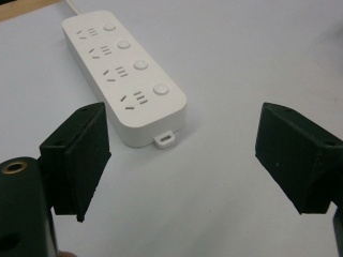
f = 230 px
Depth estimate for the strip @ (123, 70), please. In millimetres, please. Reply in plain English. 239 millimeters or so.
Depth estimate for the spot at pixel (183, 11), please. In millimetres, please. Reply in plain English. 393 millimeters or so.
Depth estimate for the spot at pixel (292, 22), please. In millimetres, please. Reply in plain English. 382 millimeters or so.
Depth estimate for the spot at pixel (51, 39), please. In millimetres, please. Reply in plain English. 320 millimeters or so.
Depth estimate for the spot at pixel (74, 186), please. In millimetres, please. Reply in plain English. 75 millimeters or so.
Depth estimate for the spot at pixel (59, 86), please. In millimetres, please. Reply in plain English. 268 millimeters or so.
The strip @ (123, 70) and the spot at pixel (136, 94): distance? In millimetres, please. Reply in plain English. Close to 38 millimeters.
